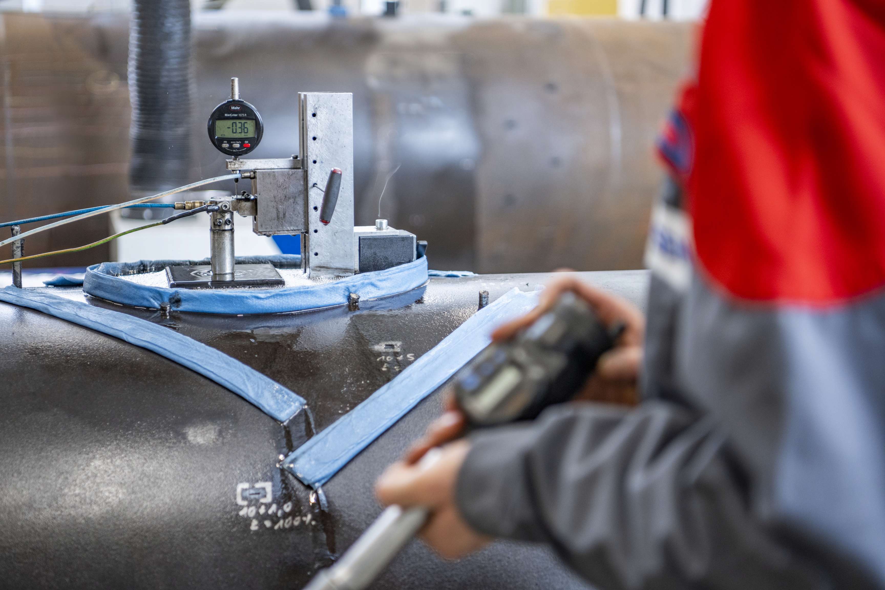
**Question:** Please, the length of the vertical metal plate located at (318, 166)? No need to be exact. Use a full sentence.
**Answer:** At its longest, the vertical metal plate located at (318, 166) measures roughly 0.2 m.

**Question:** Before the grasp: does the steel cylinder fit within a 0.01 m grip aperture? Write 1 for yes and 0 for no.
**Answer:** 0

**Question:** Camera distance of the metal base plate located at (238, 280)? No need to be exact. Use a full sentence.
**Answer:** From the viewpoint of this photo, the metal base plate located at (238, 280) is 1.3 m away.

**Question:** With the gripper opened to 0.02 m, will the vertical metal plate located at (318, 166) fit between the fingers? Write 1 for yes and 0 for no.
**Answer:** 0

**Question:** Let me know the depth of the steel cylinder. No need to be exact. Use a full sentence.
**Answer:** The steel cylinder is at a depth of 1.3 m.

